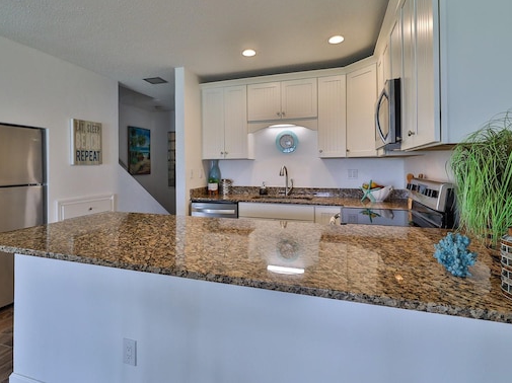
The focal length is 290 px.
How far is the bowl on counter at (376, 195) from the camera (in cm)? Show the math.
Edge pixels: (364, 195), (393, 189)
Physical size ≈ 32.7 cm
Size in pixels = sqrt((393 - 364)^2 + (195 - 189)^2) = 30 px
Depth = focal length * physical size / size in pixels = 290 * 32.7 / 30 = 316.1 cm
